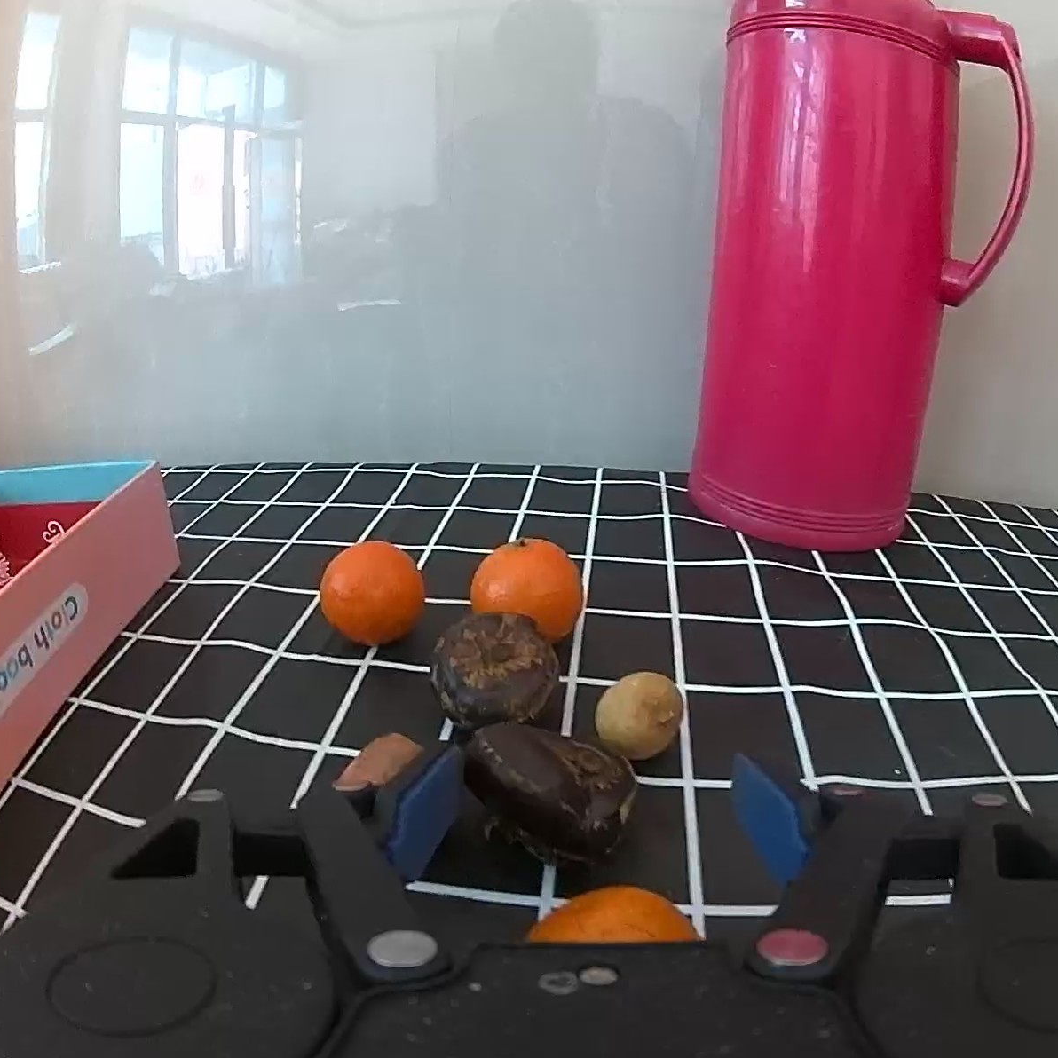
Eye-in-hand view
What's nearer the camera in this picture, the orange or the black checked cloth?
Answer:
Should be the orange.
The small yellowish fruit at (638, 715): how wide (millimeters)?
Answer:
I'd estimate 26 mm.
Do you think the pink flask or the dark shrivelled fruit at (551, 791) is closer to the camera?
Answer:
The dark shrivelled fruit is nearer the lens.
